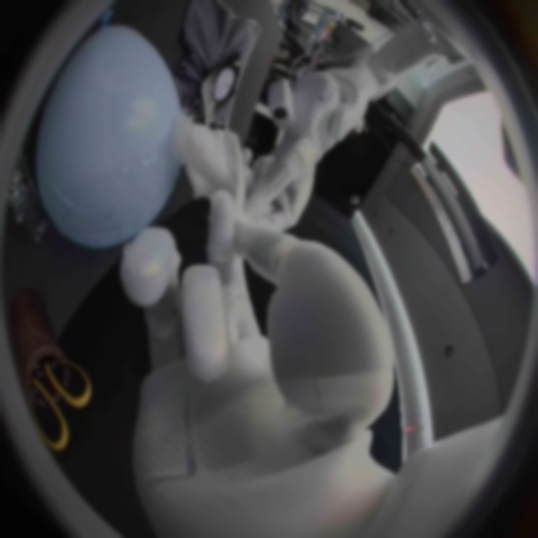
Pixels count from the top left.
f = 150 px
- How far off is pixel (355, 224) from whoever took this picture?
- Roughly 2.17 m from the viewpoint.
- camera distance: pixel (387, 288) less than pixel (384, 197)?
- yes
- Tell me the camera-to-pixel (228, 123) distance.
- Its depth is about 0.43 m.
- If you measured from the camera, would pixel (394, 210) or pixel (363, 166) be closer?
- It looks like pixel (394, 210) is nearer.
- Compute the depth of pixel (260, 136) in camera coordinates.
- Its depth is about 2.21 m.
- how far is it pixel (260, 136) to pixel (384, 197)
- Around 2.16 m, point to point.
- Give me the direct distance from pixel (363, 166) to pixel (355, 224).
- Approximately 0.87 m.
